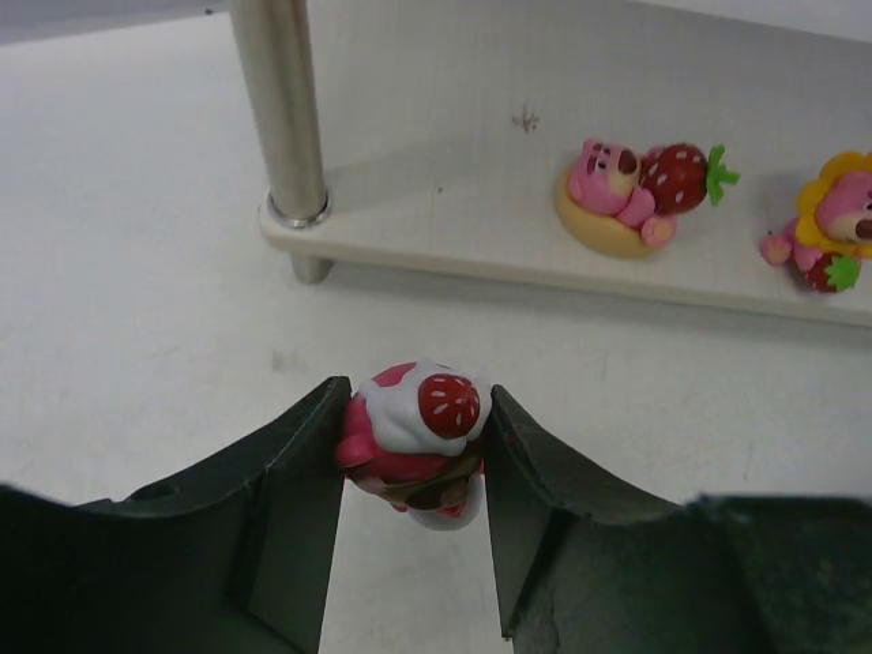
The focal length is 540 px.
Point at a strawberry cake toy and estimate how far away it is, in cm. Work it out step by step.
Pixel: (410, 446)
Edge pixels: (344, 424), (481, 456)
Apparent size = √((481 − 344)² + (456 − 424)²) = 141 px
Real size ≈ 3.3 cm
Depth = focal length × real size / apparent size = 540 × 3.3 / 141 = 12.6 cm
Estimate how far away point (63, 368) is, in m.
0.280
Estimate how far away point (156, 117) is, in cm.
33.8
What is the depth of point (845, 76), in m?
0.337
